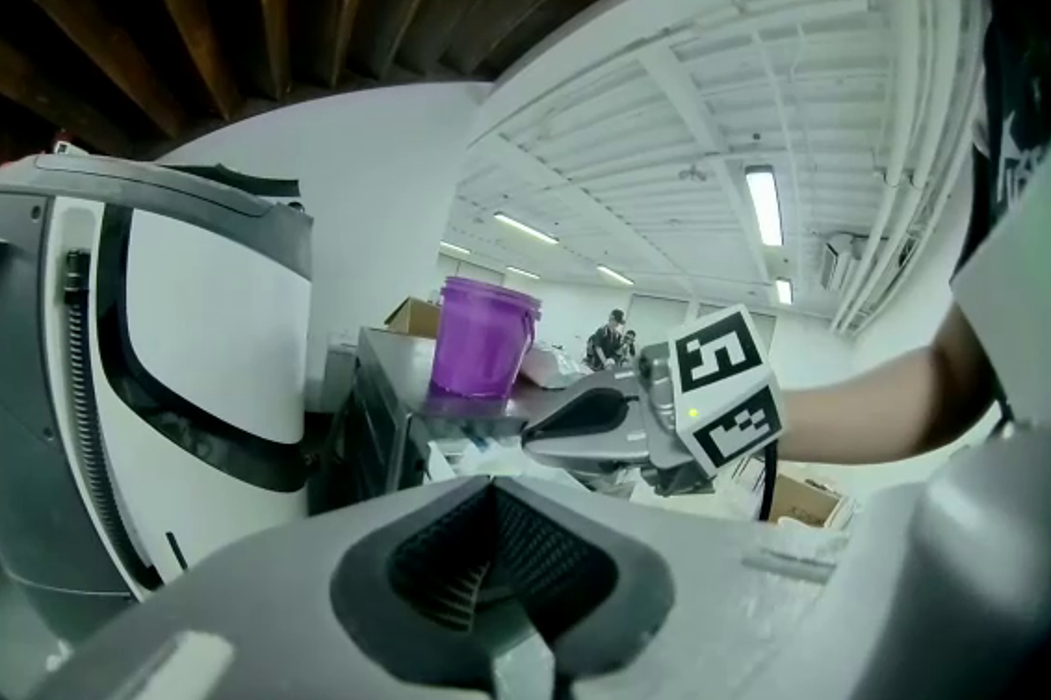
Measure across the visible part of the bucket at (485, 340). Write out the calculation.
Actual size ~ 14.5 cm
Edge pixels: (438, 335), (532, 346)
Apparent size = sqrt((532 - 438)**2 + (346 - 335)**2) = 95 px
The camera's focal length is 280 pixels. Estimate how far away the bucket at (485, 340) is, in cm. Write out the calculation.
Depth = focal length * actual size / apparent size = 280 * 14.5 / 95 = 42.7 cm
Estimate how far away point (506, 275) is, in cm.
635.2
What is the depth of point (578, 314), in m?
6.23
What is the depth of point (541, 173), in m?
2.73
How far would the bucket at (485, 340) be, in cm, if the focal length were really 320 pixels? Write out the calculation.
Depth = focal length * actual size / apparent size = 320 * 14.5 / 95 = 48.8 cm
